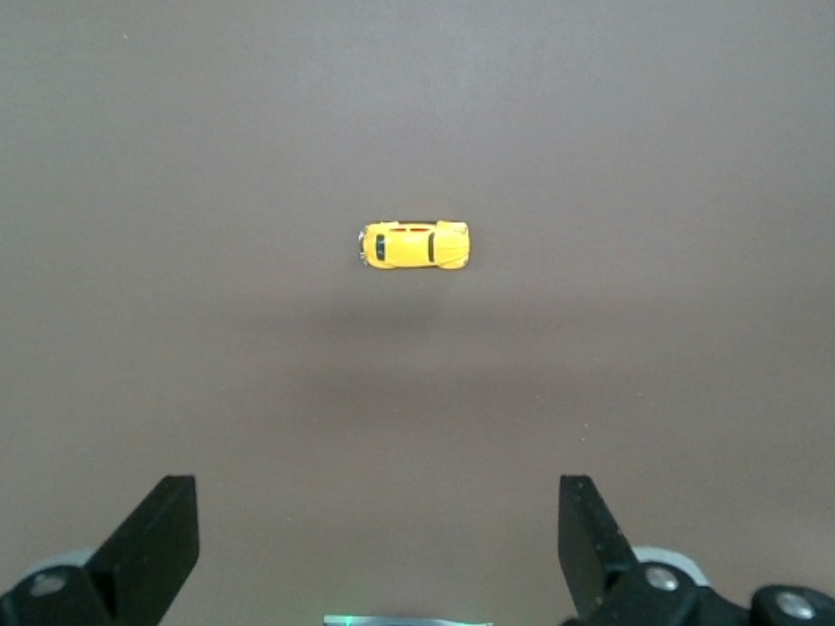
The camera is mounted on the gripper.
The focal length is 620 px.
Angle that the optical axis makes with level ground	76°
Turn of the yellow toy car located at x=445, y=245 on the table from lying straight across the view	0°
